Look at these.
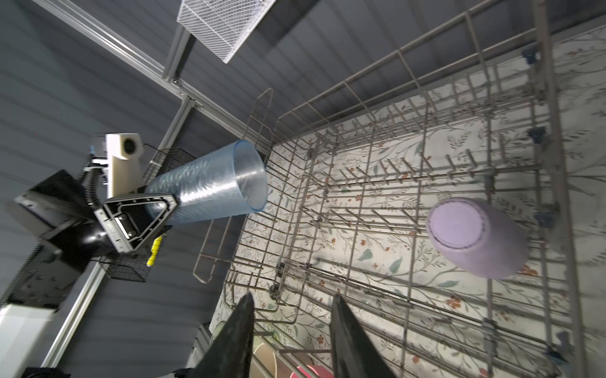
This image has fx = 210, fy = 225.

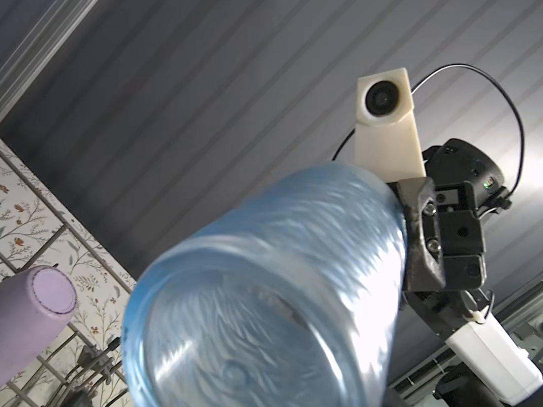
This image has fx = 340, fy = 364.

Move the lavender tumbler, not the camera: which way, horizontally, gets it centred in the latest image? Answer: Right
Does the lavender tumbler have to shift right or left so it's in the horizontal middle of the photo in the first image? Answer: Left
